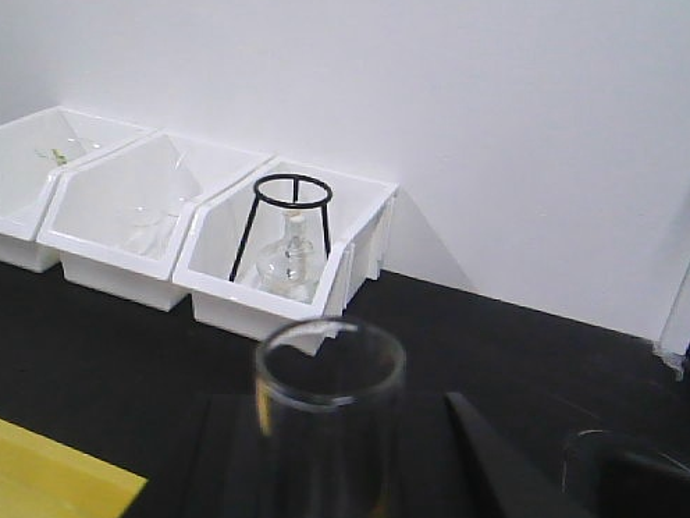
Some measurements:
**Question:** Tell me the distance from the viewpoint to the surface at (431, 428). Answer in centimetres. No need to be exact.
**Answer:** About 10cm

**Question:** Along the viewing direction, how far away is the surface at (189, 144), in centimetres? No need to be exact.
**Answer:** About 87cm

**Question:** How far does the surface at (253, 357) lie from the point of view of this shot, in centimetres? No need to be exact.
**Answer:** About 65cm

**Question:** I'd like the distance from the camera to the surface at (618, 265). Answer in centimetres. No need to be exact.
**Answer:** About 76cm

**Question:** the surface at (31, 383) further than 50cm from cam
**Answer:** Yes

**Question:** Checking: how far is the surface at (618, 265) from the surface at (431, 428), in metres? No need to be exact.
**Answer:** About 0.72m

